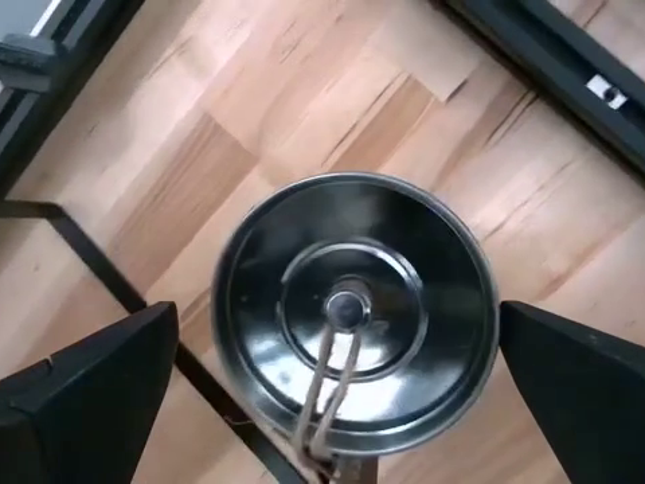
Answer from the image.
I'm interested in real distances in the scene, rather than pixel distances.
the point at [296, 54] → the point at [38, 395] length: 7.4 in
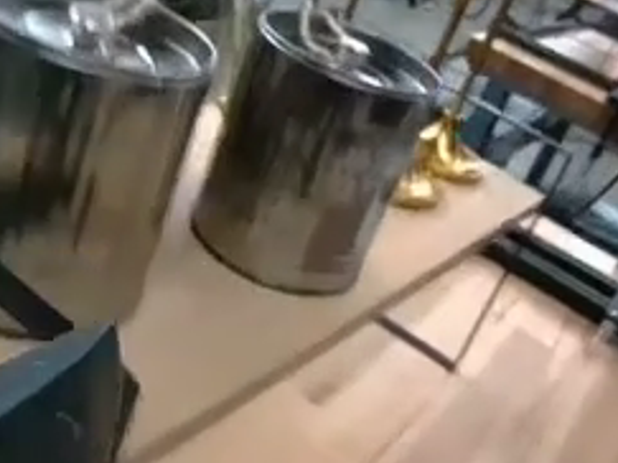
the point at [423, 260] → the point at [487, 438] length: 8.0 in
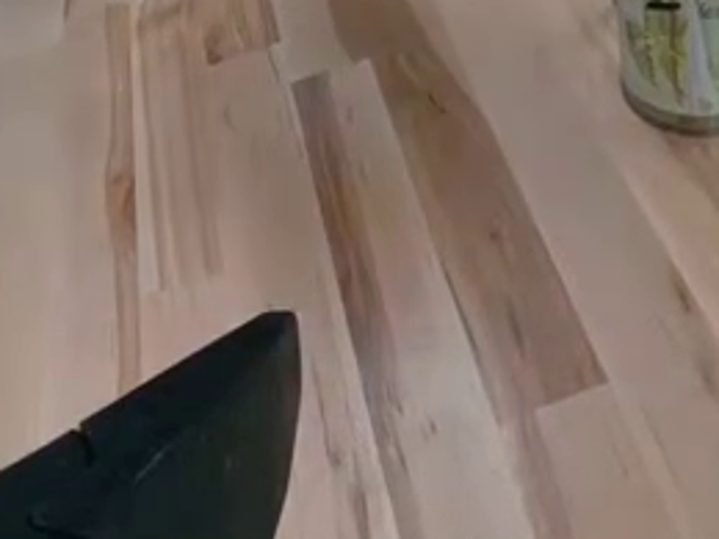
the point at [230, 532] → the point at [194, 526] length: 0.4 in
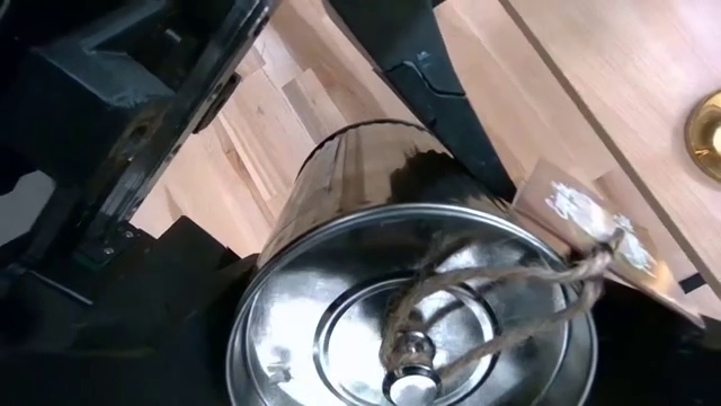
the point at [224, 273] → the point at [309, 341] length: 1.1 in
